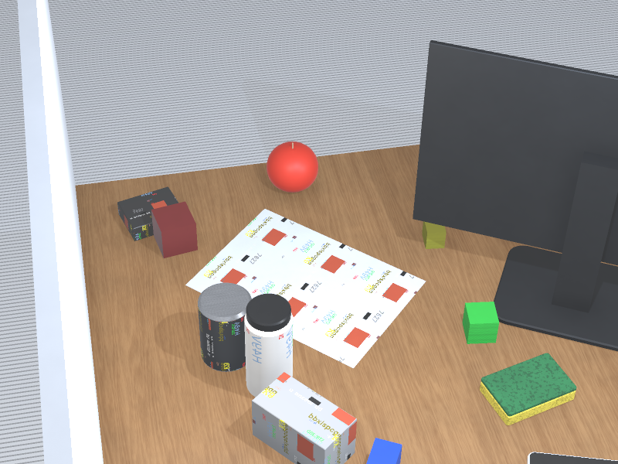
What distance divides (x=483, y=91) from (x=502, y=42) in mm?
1842

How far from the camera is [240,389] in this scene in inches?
66.92

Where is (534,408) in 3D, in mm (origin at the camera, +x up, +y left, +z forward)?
(-239, -304, 1660)

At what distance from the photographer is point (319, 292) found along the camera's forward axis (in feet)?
6.038

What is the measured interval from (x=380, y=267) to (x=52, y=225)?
2.905 feet

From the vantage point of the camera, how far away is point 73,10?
11.546ft

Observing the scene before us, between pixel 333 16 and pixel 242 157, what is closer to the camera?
pixel 242 157

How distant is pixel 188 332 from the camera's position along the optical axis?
1.778 metres

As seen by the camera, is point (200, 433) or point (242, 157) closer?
point (200, 433)

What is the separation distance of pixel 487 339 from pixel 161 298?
0.483 meters

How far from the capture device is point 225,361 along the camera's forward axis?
1.703m

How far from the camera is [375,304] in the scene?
5.985ft

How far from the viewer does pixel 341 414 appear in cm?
157.8

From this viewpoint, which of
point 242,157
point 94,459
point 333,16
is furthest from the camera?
point 333,16

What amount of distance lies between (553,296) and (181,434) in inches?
22.90

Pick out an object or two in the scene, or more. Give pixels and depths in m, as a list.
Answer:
- box (141, 211): 1.929 m
- block (480, 322): 1.742 m

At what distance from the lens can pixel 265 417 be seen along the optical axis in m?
1.594

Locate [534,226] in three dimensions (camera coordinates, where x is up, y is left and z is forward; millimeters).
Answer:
(7, -324, 1766)
